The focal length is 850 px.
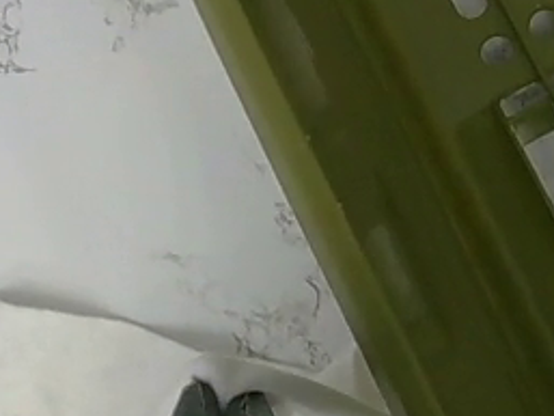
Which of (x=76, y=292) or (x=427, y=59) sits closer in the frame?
(x=427, y=59)

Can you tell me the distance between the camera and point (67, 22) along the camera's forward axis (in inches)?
14.12

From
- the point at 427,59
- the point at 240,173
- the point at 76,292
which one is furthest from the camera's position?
the point at 76,292

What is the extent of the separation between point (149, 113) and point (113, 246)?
0.056m

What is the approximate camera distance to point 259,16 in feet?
0.473

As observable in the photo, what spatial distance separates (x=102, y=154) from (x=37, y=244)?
0.160 feet

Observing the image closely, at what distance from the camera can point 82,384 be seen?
0.337 m

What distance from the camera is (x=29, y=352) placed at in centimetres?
34.9

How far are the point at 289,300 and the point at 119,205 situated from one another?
0.272 ft

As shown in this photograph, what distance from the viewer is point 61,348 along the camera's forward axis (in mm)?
343

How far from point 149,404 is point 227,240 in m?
0.072

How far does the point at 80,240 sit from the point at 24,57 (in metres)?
0.085

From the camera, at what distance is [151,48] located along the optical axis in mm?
343

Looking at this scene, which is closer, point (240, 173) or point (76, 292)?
point (240, 173)

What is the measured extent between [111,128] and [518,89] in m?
0.162

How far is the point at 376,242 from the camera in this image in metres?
0.138

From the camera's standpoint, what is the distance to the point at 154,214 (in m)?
0.335

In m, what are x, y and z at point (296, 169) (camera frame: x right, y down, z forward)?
(0.003, -0.006, 0.131)

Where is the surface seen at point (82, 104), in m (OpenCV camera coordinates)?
(-0.081, -0.043, 0.352)

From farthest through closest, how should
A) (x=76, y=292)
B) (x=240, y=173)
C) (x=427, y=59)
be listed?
(x=76, y=292) > (x=240, y=173) > (x=427, y=59)

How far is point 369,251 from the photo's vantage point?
13.0cm

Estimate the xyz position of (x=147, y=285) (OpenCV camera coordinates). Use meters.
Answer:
(-0.052, 0.031, 0.333)
